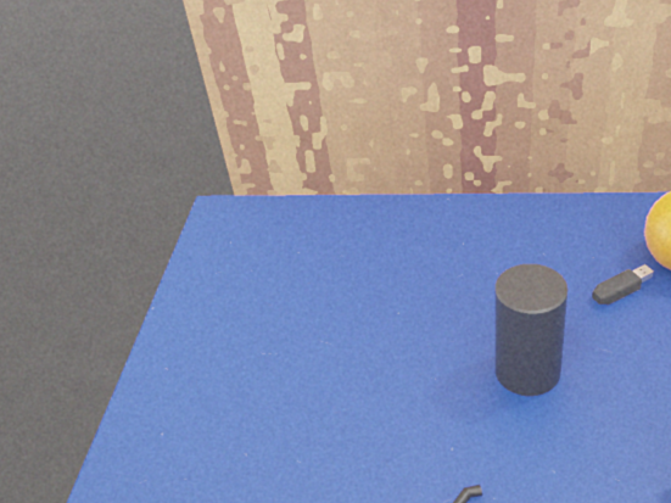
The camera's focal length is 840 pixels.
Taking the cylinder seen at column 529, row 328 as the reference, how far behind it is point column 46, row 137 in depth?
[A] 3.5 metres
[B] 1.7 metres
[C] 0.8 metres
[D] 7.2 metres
[B]
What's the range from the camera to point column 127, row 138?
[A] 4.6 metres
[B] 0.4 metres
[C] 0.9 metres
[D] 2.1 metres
[D]
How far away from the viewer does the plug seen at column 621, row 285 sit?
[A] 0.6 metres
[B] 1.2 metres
[A]
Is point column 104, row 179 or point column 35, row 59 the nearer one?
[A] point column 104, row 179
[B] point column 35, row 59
[A]
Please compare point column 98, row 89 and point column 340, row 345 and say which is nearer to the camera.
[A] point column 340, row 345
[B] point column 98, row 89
[A]
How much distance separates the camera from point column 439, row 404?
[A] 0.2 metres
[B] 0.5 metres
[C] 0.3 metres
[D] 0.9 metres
[B]
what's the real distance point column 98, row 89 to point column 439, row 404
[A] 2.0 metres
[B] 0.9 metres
[A]
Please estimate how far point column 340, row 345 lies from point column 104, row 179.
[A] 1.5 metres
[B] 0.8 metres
[A]
